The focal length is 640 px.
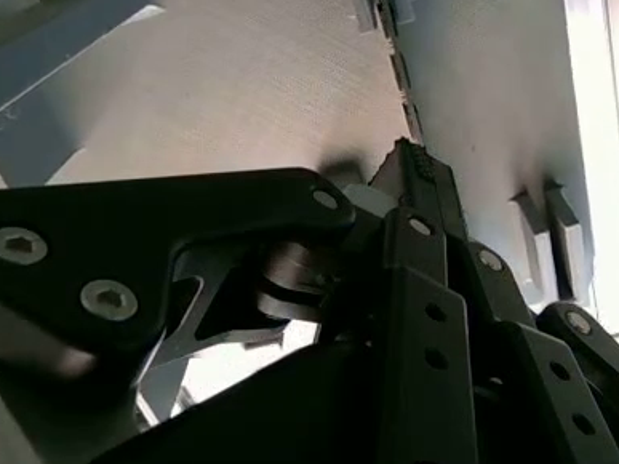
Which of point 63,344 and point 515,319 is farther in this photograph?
point 515,319

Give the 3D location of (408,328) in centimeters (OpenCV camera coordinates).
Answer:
(1.4, 1.4, 8.8)

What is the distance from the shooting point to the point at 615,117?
20.2 centimetres

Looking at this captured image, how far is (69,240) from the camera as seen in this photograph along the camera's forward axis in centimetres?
8.5

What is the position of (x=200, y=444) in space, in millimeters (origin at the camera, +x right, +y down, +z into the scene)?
(-11, 23, 69)

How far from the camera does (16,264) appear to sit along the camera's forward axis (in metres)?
0.078

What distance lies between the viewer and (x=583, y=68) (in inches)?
7.63

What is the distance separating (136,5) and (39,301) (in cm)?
12.7

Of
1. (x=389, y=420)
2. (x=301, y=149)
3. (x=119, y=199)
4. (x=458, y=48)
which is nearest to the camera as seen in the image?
(x=389, y=420)

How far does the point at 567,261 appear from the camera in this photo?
202 millimetres

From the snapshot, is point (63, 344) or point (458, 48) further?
point (458, 48)

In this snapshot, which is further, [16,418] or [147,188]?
[147,188]

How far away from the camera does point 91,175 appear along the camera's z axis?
21.9 cm

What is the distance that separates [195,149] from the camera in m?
0.212

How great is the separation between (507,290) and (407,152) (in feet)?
0.169

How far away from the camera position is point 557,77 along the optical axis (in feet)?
0.632

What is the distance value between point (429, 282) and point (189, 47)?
12.5 centimetres

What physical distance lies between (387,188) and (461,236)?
0.029 metres

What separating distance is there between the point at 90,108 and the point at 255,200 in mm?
119

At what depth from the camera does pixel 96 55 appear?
0.197 meters

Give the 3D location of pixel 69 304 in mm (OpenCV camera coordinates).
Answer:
(-28, 8, 77)

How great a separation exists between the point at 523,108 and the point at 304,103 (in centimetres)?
7.0

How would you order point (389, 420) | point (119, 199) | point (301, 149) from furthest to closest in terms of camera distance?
point (301, 149) > point (119, 199) > point (389, 420)
